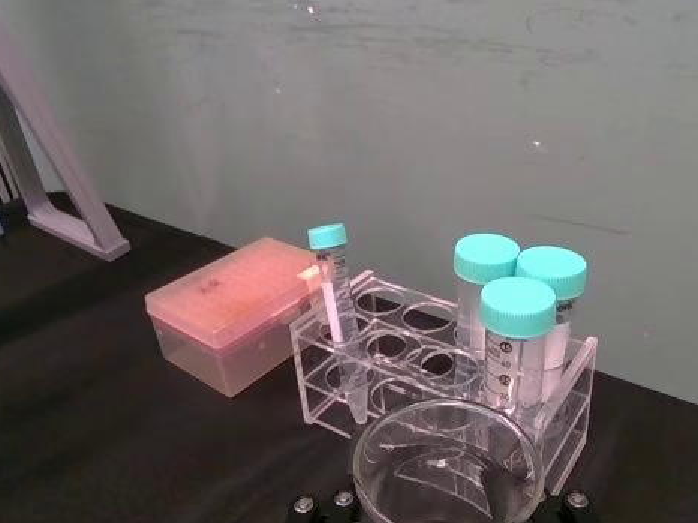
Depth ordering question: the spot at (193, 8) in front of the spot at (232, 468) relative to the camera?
no
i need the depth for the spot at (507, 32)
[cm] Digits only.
62.8
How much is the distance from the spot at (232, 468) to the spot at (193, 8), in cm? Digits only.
79.3
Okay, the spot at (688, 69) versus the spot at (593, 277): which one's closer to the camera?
spot at (688, 69)
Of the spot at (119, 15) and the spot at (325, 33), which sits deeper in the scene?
spot at (119, 15)
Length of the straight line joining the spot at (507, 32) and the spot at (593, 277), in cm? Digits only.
30.5
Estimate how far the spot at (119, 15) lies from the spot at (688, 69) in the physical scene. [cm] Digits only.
93.9
